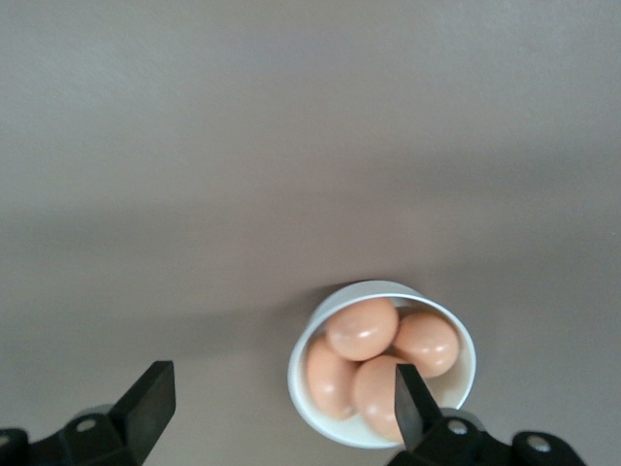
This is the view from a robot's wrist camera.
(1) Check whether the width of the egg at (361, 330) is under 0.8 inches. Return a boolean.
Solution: False
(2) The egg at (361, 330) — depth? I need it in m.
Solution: 0.236 metres.
